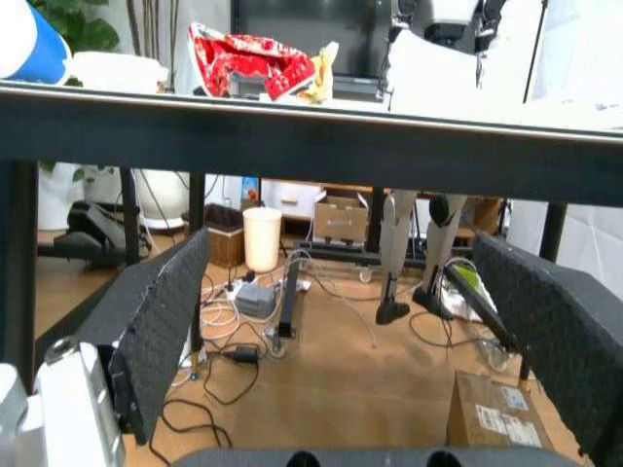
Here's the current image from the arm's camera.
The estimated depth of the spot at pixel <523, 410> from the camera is 87.9 cm.
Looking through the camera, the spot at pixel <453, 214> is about 122.8 cm away.
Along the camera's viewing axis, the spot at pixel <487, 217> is 235.1 cm out.
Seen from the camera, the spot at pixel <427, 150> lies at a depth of 25.1 cm.
